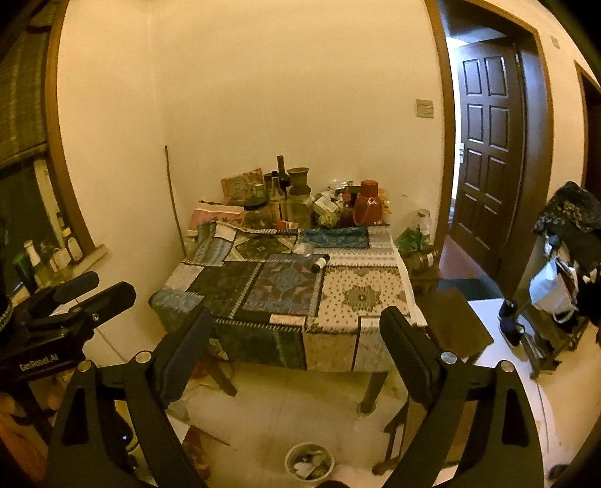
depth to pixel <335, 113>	896mm.
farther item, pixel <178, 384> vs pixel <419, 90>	Pixel <419, 90>.
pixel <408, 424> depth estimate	443mm.
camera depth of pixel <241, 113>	969mm.
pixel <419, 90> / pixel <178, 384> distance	1191mm.
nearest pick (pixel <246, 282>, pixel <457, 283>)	Pixel <246, 282>.
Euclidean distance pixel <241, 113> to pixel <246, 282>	828mm.
